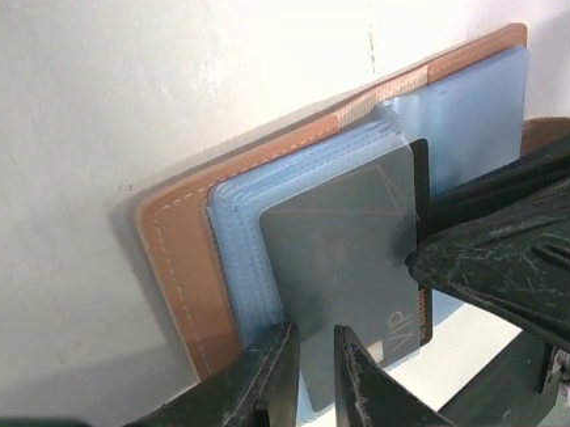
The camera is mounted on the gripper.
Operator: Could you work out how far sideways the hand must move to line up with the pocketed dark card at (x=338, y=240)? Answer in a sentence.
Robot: The lateral shift required before the jaws line up with the pocketed dark card at (x=338, y=240) is 0.7 cm right.
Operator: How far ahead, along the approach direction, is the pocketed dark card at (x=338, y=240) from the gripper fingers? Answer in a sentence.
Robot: Along the tool axis, the pocketed dark card at (x=338, y=240) sits beyond the tool tip by 1.8 cm.
